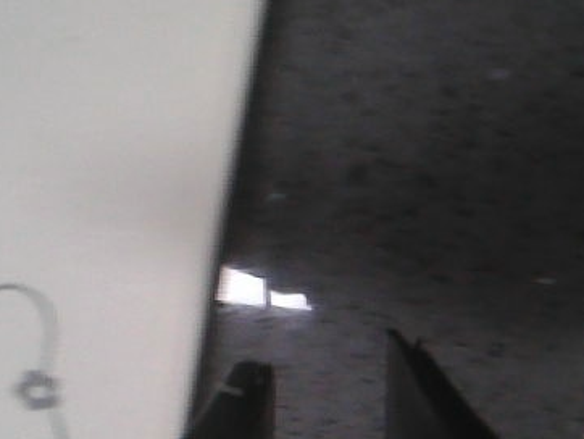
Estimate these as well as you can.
Looking through the camera, the spot at (247, 389) is about four inches away.
The spot at (112, 81) sits eight inches from the camera.
Of the two, the spot at (216, 438) and the spot at (502, 173), the one nearest the camera is the spot at (216, 438).
The straight-line distance between the spot at (523, 13) and the spot at (112, 81) is four inches.
